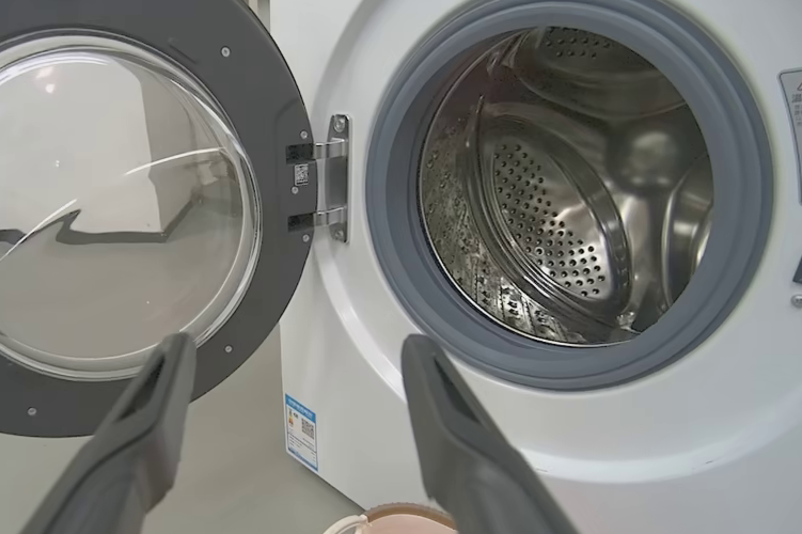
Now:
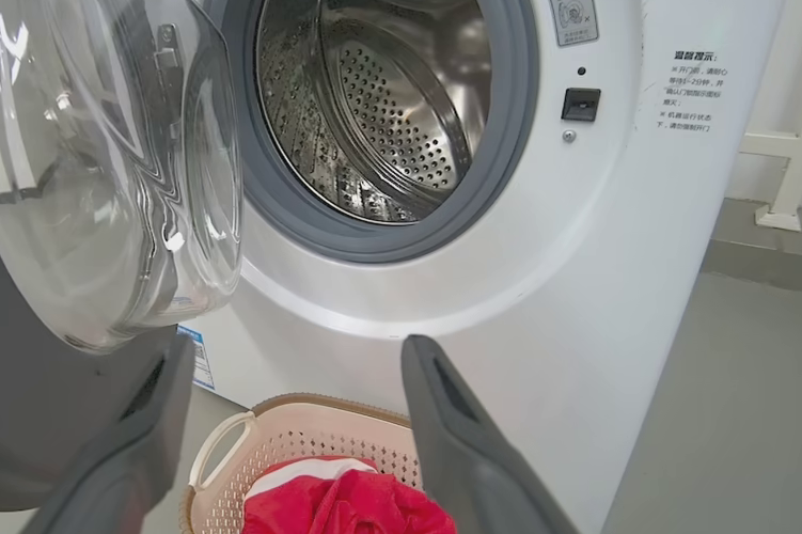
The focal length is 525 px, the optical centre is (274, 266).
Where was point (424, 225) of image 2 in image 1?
[595, 359]
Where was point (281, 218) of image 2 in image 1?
[425, 316]
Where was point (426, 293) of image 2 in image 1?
[582, 432]
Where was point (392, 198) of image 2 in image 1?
[535, 301]
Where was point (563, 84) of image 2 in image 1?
[800, 245]
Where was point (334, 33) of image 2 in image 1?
[494, 127]
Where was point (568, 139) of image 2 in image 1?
[798, 304]
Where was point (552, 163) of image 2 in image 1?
[772, 325]
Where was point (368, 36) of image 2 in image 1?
[531, 134]
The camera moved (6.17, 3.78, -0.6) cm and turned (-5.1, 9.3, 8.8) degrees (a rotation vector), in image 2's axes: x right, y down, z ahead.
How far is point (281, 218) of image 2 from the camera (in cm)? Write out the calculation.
Same point in image 1: (425, 316)
Lens distortion: small
Without the rotation = (425, 316) rotated by (5.1, -9.3, -8.8) degrees = (338, 252)
Parallax in x = 338 - 281 = 57 px
Pixels from centre = 338 - 274 = 64 px
Depth = (focal length * move right - pixels from centre * move ahead) / parallax = (525 * 6.17 - 64 * (-0.6)) / 57 = (3239.25 - (-38.4)) / 57 = 3277.65 / 57 = 57.5 cm
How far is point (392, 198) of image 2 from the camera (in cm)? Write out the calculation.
Same point in image 1: (535, 301)
Lens distortion: small
Without the rotation = (535, 301) rotated by (5.1, -9.3, -8.8) degrees = (435, 222)
Parallax in x = 435 - 392 = 43 px
Pixels from centre = 435 - 274 = 161 px
Depth = (focal length * move right - pixels from centre * move ahead) / parallax = (525 * 6.17 - 161 * (-0.6)) / 43 = (3239.25 - (-96.6)) / 43 = 3335.85 / 43 = 77.6 cm
